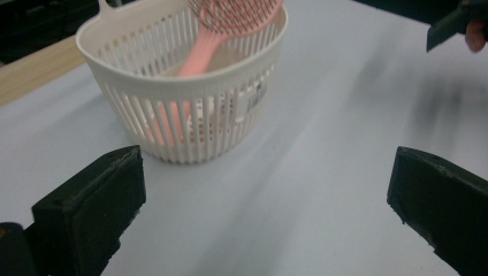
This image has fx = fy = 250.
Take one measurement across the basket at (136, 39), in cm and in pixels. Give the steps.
Real size ≈ 13.0 cm
Edges: (93, 75), (268, 87)
Apparent size = √((268 − 93)² + (87 − 75)²) = 175 px
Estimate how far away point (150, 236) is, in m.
0.190
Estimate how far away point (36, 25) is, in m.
1.473
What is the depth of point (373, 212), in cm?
21.6
